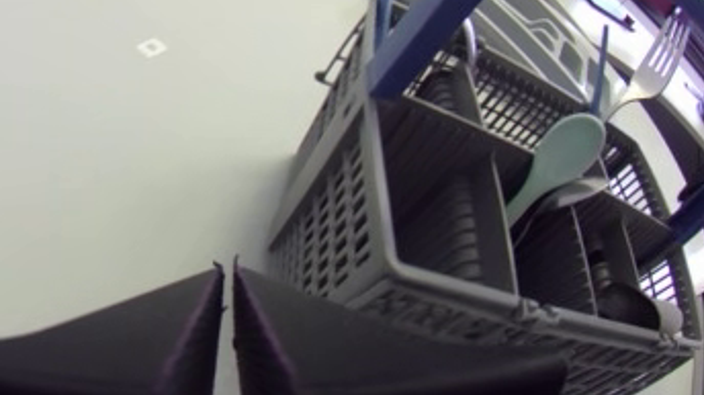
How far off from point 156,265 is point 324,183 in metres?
0.091

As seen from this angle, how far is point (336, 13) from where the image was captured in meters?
0.421

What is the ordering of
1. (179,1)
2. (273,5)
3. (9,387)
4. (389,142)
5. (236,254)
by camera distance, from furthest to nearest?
(273,5)
(179,1)
(236,254)
(389,142)
(9,387)

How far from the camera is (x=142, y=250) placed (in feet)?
0.684

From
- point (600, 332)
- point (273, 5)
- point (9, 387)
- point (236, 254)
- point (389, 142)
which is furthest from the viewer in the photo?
point (273, 5)

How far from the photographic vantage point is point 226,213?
0.244 meters

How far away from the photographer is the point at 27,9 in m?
0.253

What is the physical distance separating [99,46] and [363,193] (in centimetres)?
22.6

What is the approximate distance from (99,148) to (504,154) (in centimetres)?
21.4

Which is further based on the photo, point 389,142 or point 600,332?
point 389,142

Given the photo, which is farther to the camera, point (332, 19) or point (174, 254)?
point (332, 19)

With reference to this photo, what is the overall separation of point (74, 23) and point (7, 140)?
116 millimetres

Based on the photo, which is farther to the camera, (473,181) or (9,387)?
(473,181)

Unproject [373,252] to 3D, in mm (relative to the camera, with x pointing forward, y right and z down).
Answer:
(138, 7, 16)

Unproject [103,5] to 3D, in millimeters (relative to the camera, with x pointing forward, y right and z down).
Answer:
(289, -181, -145)

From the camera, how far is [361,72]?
196mm

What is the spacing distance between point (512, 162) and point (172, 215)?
176 millimetres

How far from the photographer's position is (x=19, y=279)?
16.9 centimetres

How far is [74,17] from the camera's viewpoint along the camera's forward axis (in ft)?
0.884

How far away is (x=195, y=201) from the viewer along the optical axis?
238mm

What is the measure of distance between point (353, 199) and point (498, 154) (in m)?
0.094

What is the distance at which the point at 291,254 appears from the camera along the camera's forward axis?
207mm

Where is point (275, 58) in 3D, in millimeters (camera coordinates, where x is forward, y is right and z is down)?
(339, -56, -106)
